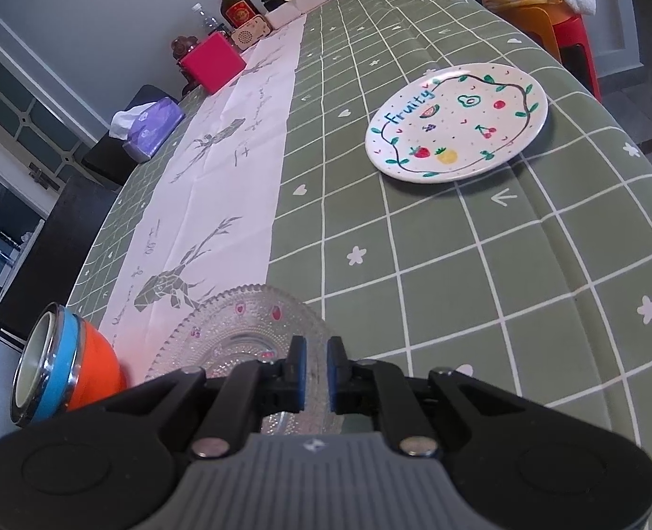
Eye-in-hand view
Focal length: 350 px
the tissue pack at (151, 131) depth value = 72.5 centimetres
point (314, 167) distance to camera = 31.6 centimetres
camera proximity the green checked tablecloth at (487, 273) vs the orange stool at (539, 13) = The green checked tablecloth
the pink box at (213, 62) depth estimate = 71.4 centimetres
